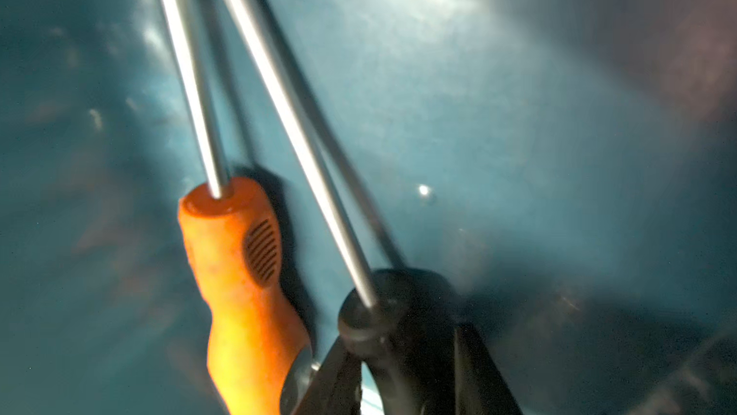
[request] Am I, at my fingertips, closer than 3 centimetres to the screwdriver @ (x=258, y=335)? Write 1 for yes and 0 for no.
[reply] 0
